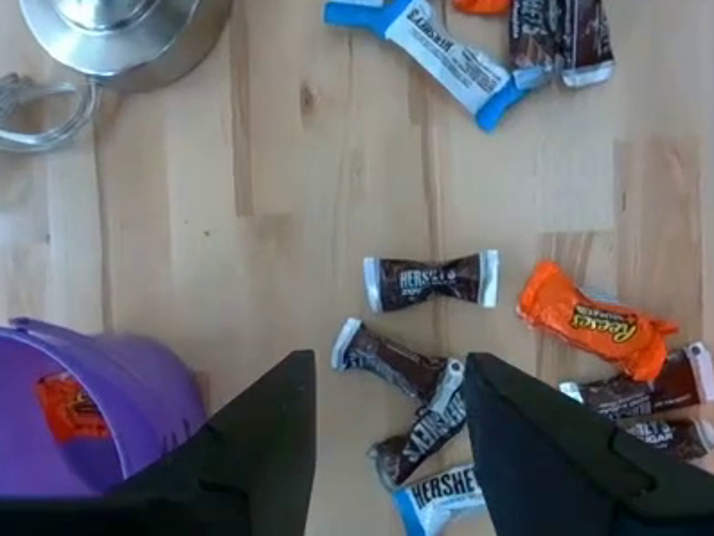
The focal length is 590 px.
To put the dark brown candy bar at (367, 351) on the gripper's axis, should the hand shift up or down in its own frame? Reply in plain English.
In the gripper's own frame, pointing straight at the dark brown candy bar at (367, 351) requires the gripper to move down.
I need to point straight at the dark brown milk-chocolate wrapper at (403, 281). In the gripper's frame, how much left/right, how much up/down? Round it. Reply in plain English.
The sideways and vertical offset from the gripper's axis to the dark brown milk-chocolate wrapper at (403, 281) is 0.02 meters right and 0.06 meters down.
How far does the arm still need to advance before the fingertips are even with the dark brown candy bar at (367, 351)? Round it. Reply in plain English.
For the fingertips to be even with the dark brown candy bar at (367, 351), the arm must advance 0.20 meters.
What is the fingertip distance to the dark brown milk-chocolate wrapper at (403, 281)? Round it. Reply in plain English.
The dark brown milk-chocolate wrapper at (403, 281) sits 0.22 meters from the gripper's fingertips.
